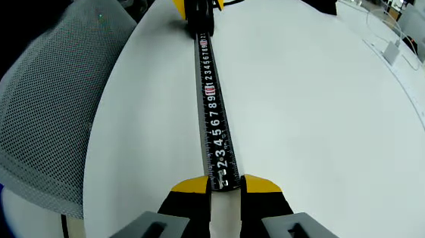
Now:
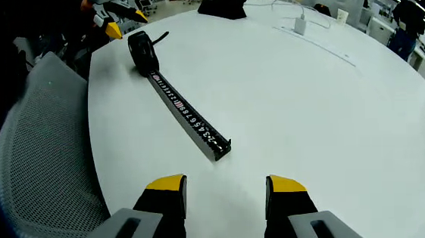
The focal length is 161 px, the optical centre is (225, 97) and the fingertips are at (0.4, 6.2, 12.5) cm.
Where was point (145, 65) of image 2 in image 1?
[196, 24]
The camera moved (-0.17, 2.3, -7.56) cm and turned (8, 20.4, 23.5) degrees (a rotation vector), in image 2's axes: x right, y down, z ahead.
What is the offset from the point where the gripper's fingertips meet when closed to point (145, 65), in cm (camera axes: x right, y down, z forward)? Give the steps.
Match in image 1: (196, 24)
Lens distortion: too large to triangulate
Depth ≈ 29.3 cm
Right of the camera ≈ -16.4 cm
Down from the camera ≈ -6.5 cm
Offset = (right, down, depth) - fingertips = (-16.4, -6.5, 29.3) - (0.4, 6.2, 12.5) = (-16.8, -12.7, 16.8) cm
If I closed now, would that point be between the fingertips? no
